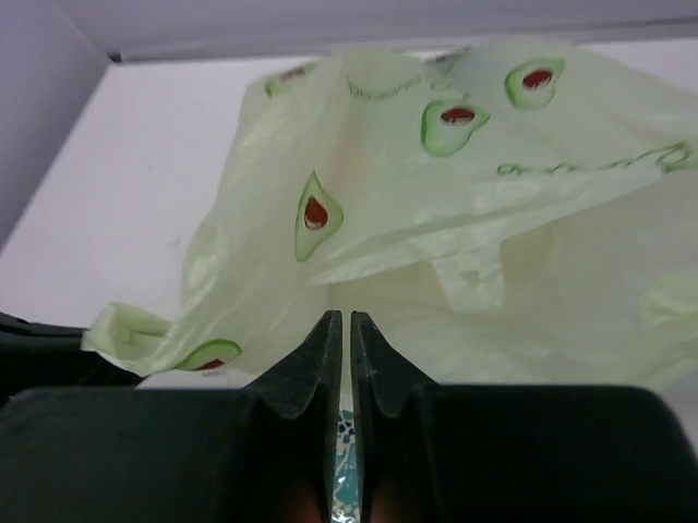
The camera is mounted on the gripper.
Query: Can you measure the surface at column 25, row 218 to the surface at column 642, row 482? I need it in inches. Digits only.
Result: 29.2
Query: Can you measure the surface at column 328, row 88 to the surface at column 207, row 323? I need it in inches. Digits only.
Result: 6.6
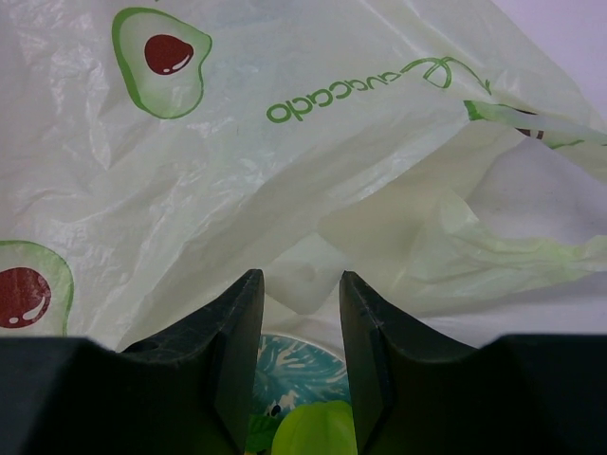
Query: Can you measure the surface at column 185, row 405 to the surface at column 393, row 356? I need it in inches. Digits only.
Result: 1.4
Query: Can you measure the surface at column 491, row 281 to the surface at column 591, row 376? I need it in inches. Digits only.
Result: 7.0
